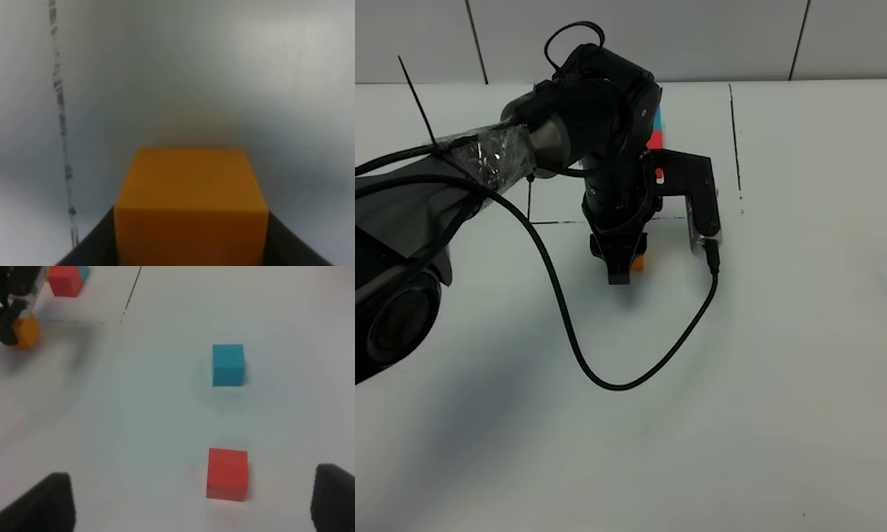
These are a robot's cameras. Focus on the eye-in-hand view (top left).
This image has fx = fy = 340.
Check if pixel column 308, row 201 is closer to camera than pixel column 185, row 12. Reply YES or NO. -> NO.
How far back from the lens is pixel column 354, row 116 (mm)? -> 133 mm.
How far is pixel column 135, row 74 from where the picture was taken (mm)? -> 135 mm.
If I'm looking through this camera, how far away is pixel column 74, row 112 (mm)? -> 144 mm.
Give me the depth of pixel column 167, row 16. Give it in mm. -> 125 mm.
